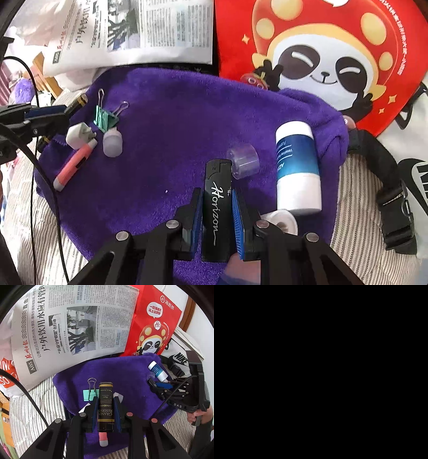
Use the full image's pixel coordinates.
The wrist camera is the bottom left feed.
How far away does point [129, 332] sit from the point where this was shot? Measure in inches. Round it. 8 in.
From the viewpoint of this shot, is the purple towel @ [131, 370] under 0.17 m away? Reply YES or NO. NO.
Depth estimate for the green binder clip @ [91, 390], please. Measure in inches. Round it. 7 in.
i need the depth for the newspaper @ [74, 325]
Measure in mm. 130 mm.
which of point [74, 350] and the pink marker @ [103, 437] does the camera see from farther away Point [74, 350].
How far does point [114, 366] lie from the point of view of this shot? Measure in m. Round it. 0.23 m.
